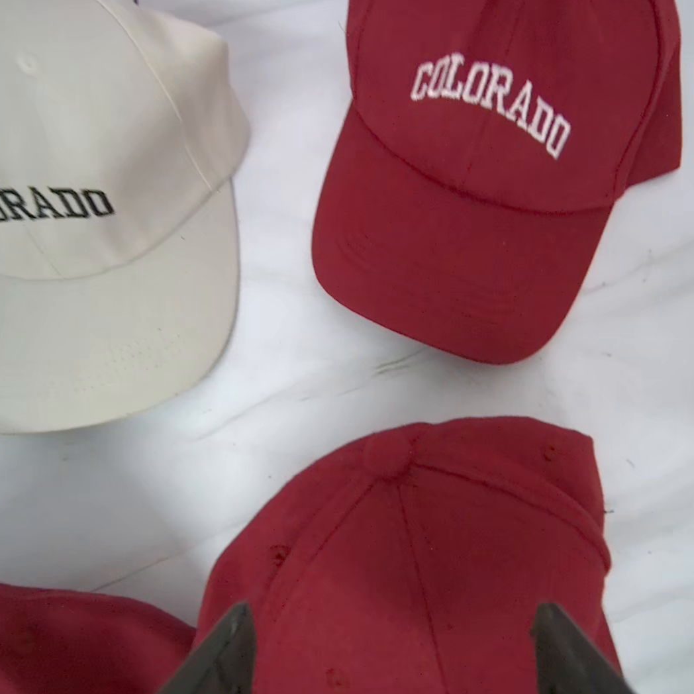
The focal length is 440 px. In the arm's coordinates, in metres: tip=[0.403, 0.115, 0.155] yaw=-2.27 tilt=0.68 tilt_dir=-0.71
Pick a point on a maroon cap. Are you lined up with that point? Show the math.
Maroon cap: at (412, 549)
Where the gripper would land if it went straight down: (395, 588)
Error right in the image ≈ 0.006 m
Error up in the image ≈ 0.010 m
Image right, in the arm's axes = (cos(yaw), sin(yaw)) = (cos(-2.27), sin(-2.27)) = (-0.644, -0.765)
Image up, in the arm's axes = (-sin(yaw), cos(yaw)) = (0.765, -0.644)
Move = error right · image right + error up · image up = 0.006 · (-0.644, -0.765) + 0.010 · (0.765, -0.644) = (0.004, -0.011) m
New position = tip + move = (0.403, 0.115) + (0.004, -0.011) = (0.407, 0.104) m
Distance to move = √(0.004² + (-0.011)²) = 0.012 m
Lined up (within 0.02 m)? 0.012 < 0.02, so yes
